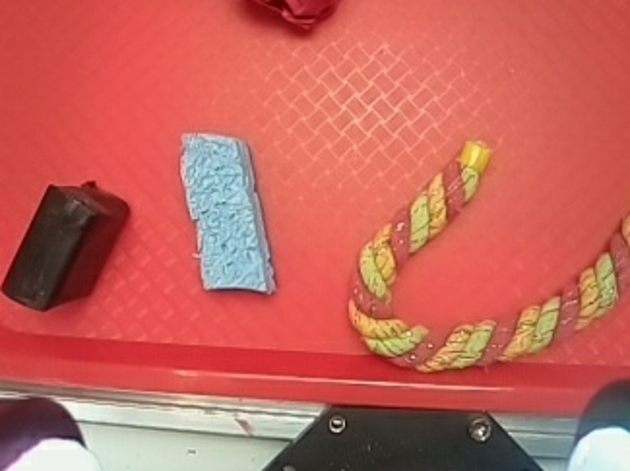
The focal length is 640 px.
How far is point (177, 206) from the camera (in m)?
0.293
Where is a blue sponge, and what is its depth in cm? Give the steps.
Pixel: (225, 212)
Edge pixels: (210, 134), (241, 290)
Span in the image = √((241 − 210)² + (290 − 134)²) = 159 px
Real span ≈ 6.9 cm
Depth = focal length × real span / span in the image = 640 × 6.9 / 159 = 27.8 cm
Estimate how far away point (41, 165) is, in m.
0.297
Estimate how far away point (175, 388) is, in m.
0.269
